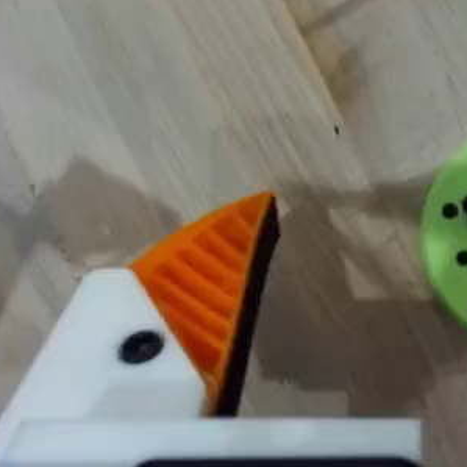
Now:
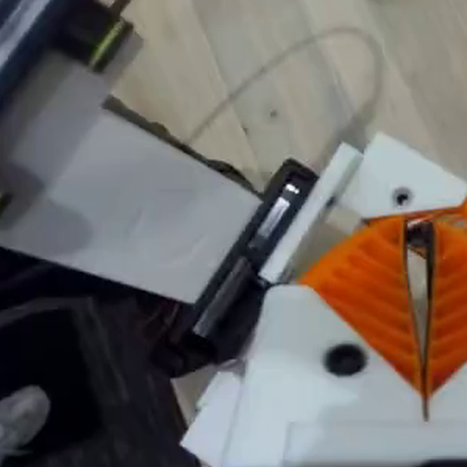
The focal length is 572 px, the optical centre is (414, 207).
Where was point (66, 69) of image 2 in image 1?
out of view
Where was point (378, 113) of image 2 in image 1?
out of view
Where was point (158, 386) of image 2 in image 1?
hidden
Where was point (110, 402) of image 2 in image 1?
out of view
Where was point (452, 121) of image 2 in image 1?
[118, 21]
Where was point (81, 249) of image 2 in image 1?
out of view
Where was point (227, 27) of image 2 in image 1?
out of view
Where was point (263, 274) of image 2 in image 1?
out of view
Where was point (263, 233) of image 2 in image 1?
out of view
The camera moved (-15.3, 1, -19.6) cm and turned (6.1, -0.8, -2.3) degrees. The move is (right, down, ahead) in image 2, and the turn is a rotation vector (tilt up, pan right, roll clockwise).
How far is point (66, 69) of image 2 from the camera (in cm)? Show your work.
Same point in image 1: out of view, so can't triangulate
Depth by eye ~ 17.8 cm
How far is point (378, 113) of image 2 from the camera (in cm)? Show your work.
Same point in image 1: out of view, so can't triangulate
Depth by eye ~ 46.1 cm
